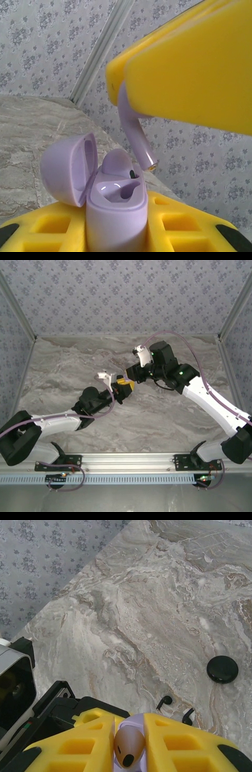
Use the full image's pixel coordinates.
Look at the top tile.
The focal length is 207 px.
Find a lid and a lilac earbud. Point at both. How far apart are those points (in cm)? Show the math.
Lid: pixel (69, 168), depth ≈ 6.0 cm
Lilac earbud: pixel (134, 134), depth ≈ 6.9 cm
Offset across the image ≈ 2.2 cm
Depth offset = 6.9 − 6.0 = 0.9 cm
Total distance = √(offset across the image² + depth offset²) = √(2.2² + 0.9²) = 2.4 cm
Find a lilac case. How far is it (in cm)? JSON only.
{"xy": [116, 210], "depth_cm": 5.9}
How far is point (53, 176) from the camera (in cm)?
6.3
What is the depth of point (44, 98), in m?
0.71
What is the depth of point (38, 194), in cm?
36.3
